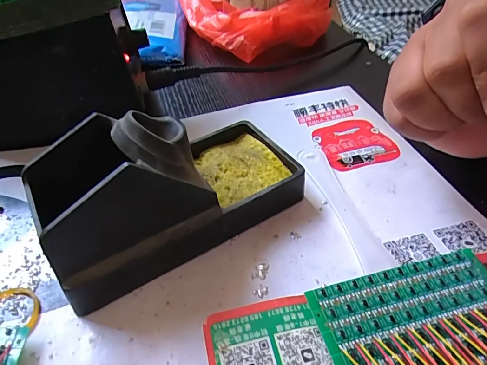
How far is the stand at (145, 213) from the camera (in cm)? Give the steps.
Edge pixels: (63, 291), (302, 165)
Physical size ≈ 15.8 cm
Apparent size = sqrt((302 - 63)^2 + (291 - 165)^2) = 270 px
Focal length ≈ 350 px
Distance from the camera = focal length * physical size / apparent size = 350 * 15.8 / 270 = 20.5 cm
